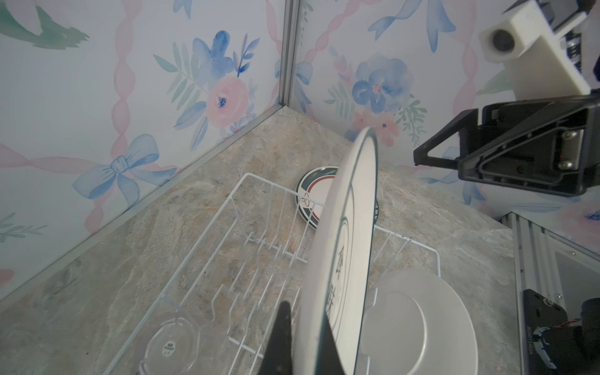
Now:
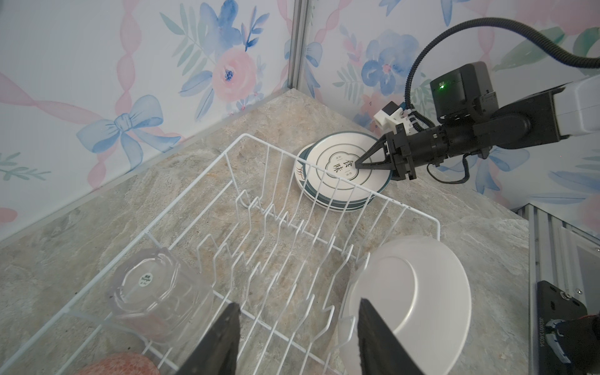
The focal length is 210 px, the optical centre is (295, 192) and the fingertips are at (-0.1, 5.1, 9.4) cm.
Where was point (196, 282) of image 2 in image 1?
[215, 338]
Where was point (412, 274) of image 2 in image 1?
[419, 312]
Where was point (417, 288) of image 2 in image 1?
[426, 327]
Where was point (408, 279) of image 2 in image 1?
[416, 316]
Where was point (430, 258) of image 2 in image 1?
[434, 296]
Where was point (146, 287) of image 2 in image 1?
[171, 358]
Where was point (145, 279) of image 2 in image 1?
[168, 348]
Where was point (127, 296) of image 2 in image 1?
[151, 369]
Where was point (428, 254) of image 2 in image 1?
[432, 291]
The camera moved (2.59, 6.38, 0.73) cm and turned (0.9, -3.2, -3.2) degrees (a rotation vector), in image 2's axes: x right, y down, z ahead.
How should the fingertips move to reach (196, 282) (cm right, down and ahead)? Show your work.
In image 1: (215, 338)
Lens distortion: small
Without the rotation = (215, 338) rotated by (-0.9, 3.2, 3.2) degrees = (219, 336)
Shift in y = 336 - 282 = 54 px
Pixels from centre = 336 - 192 = 144 px
Depth = (focal length · move down - pixels from centre · move ahead) / shift = (210 · 6.38 - 144 · 0.73) / 54 = (1339.8 - 105.12) / 54 = 1234.68 / 54 = 22.9 cm
Right of the camera ≈ -10.8 cm
Down from the camera ≈ 9.2 cm
From the fingertips = (right, down, depth) - fingertips = (-10.8, 9.2, 22.9) - (-0.1, 5.1, 9.4) = (-10.7, 4.1, 13.5) cm
Is that point where the fingertips would close? no
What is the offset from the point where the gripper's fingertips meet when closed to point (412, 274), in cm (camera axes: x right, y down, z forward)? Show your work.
In image 1: (419, 312)
Lens distortion: small
Without the rotation = (419, 312) rotated by (-0.9, 3.2, 3.2) degrees = (429, 328)
Shift in y = 328 - 274 = 54 px
Pixels from centre = 328 - 192 = 136 px
Depth = (focal length · move down - pixels from centre · move ahead) / shift = (210 · 6.38 - 136 · 0.73) / 54 = (1339.8 - 99.28) / 54 = 1240.52 / 54 = 23.0 cm
Right of the camera ≈ 12.9 cm
Down from the camera ≈ 8.4 cm
From the fingertips = (right, down, depth) - fingertips = (12.9, 8.4, 23.0) - (-0.1, 5.1, 9.4) = (13.0, 3.3, 13.6) cm
Is that point where the fingertips would close? no
